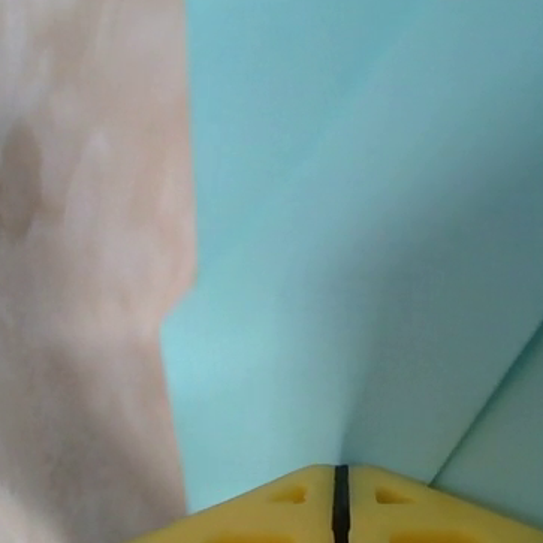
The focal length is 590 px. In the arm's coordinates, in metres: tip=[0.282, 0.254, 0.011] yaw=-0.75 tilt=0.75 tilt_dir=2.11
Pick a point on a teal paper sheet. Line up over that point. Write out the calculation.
Teal paper sheet: pixel (352, 332)
Going straight down, the gripper lands at: (348, 491)
Error right in the picture ≈ 0.002 m
Error up in the picture ≈ 0.028 m
Picture right, in the arm's axes = (cos(yaw), sin(yaw)) = (cos(-0.75), sin(-0.75)) = (0.732, -0.682)
Picture up, in the arm's axes = (-sin(yaw), cos(yaw)) = (0.682, 0.732)
Move = error right × picture right + error up × picture up = 0.002 × (0.732, -0.682) + 0.028 × (0.682, 0.732) = (0.021, 0.019) m
Goal = tip + move = (0.282, 0.254) + (0.021, 0.019) = (0.303, 0.273) m
Distance to move = √(0.021² + 0.019²) = 0.028 m
Lined up before the move (within 0.02 m)? 0.028 ≥ 0.02, so no
